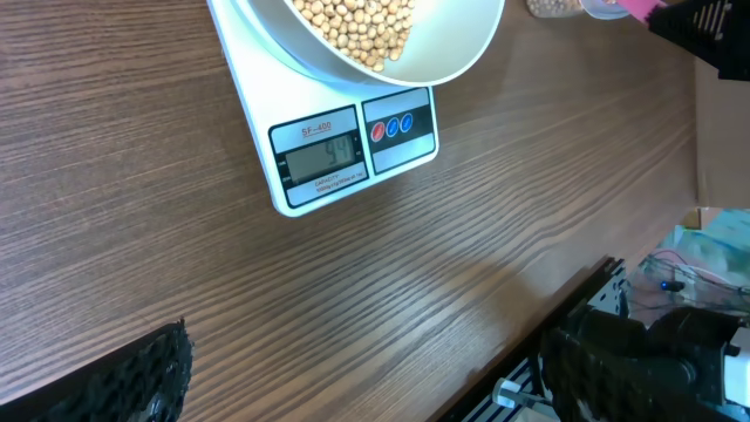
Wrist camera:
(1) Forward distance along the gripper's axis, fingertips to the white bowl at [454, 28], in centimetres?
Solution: 19.8 centimetres forward.
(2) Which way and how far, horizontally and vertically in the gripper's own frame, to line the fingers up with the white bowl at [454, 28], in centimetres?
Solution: You'd move 5.0 centimetres to the right and 7.1 centimetres up.
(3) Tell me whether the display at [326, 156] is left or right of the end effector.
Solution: My answer: left.
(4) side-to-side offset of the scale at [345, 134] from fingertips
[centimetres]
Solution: It's 2.1 centimetres to the left.
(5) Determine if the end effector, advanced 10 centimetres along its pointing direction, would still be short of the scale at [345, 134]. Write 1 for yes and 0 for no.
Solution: 1
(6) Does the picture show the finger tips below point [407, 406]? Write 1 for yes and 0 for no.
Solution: 0.
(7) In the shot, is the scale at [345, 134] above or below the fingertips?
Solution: The scale at [345, 134] appears above the fingertips in the shot.
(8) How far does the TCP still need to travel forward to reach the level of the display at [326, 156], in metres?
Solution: Looks like 0.180 metres.
